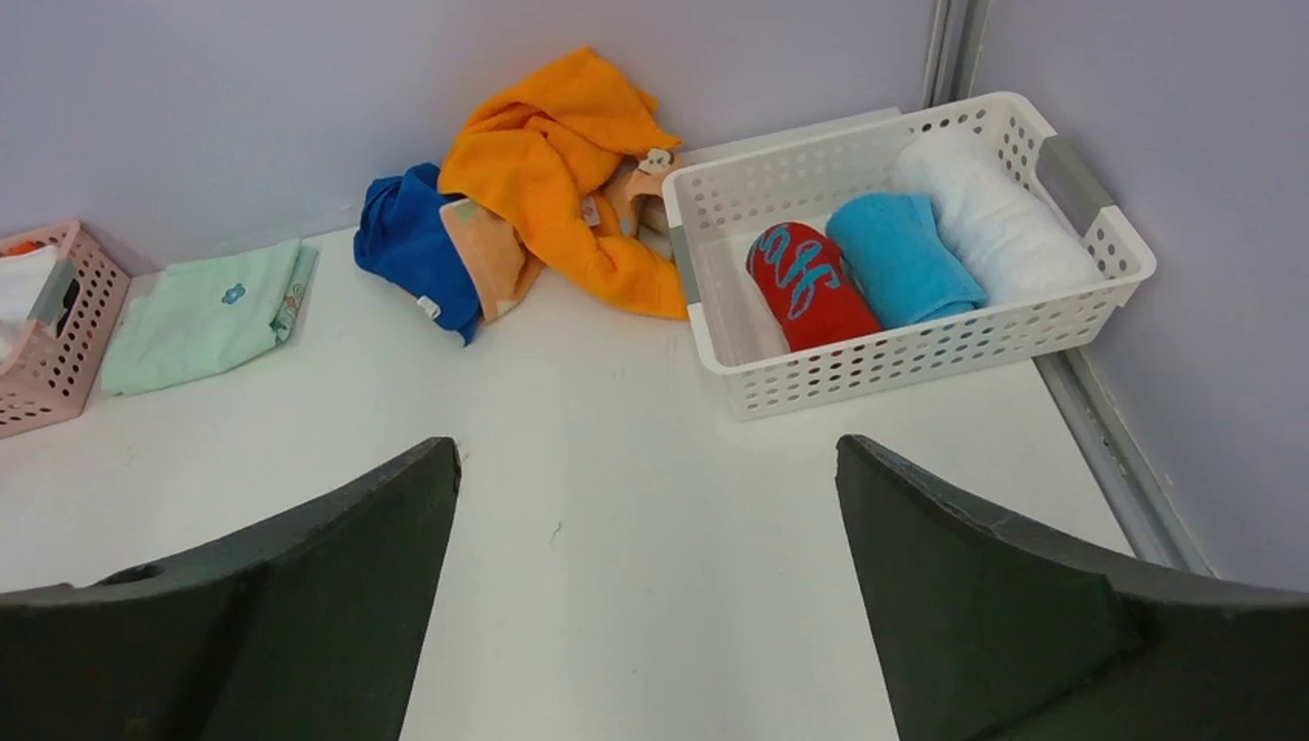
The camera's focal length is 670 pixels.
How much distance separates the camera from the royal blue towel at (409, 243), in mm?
around 610mm
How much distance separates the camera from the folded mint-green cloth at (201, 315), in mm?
around 672mm
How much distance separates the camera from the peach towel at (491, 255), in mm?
around 582mm
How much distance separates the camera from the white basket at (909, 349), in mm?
around 454mm
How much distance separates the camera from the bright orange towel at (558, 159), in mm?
around 601mm
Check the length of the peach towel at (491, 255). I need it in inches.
around 3.8in
